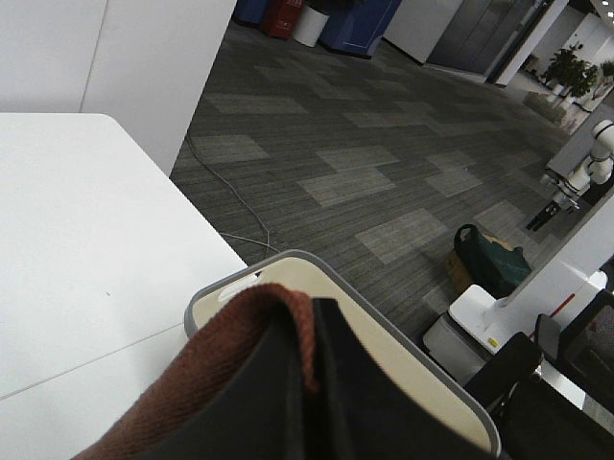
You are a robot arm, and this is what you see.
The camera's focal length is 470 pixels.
<question>What depth does the camera see the dark green bag located at 491,260 at?</question>
<answer>It's about 8.3 feet away.</answer>
<question>Of the two, the plain white wall panel located at 145,57 and the point at 381,185, which one is farther back?</question>
<answer>It's the point at 381,185.</answer>
<question>whats closer to the camera the point at 481,349 or the point at 271,125</question>
<answer>The point at 481,349 is closest.</answer>
